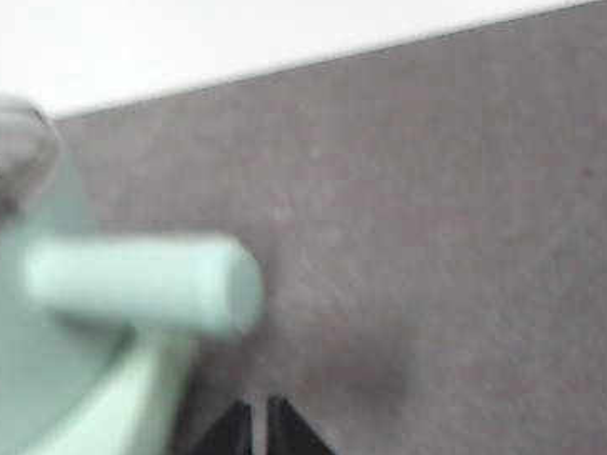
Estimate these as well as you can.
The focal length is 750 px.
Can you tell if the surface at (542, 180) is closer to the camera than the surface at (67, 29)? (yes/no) yes
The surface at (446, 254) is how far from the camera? 415 millimetres or so.
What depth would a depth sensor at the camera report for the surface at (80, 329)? Approximately 286 millimetres.
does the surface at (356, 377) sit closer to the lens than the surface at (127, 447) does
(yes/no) no
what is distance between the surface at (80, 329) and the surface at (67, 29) I get 531 millimetres.
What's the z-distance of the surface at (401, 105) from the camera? Roughly 595 millimetres from the viewpoint.
